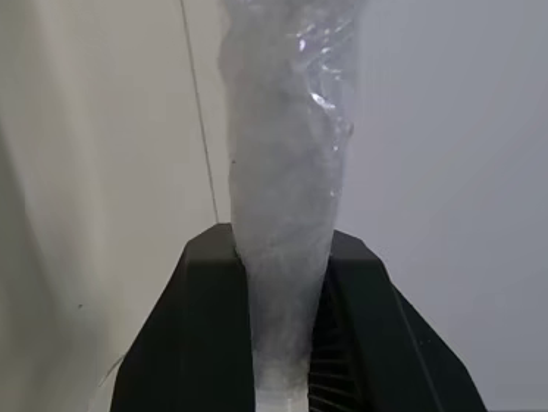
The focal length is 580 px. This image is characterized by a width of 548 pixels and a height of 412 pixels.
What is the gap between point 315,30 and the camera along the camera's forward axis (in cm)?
6.2

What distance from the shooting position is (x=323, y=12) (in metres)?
0.06

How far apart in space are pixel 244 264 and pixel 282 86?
0.93 inches

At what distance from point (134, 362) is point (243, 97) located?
0.03 metres

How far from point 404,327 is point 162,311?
28mm

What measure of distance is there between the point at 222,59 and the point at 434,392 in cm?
4.3

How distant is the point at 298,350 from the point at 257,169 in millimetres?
29

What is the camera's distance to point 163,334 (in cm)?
6.5

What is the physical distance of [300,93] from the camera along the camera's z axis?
2.50 inches

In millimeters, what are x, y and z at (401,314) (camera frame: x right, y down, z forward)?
(15, 13, 72)

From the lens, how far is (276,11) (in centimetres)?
6.0

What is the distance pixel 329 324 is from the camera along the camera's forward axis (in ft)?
0.24

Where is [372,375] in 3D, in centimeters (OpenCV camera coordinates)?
(1.0, 1.8, 6.4)

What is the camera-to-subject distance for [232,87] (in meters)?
0.06

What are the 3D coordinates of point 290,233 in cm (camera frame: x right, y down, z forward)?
(0.2, 0.3, 7.1)

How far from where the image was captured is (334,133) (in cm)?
6.6

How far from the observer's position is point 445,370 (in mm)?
68

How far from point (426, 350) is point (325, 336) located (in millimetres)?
13
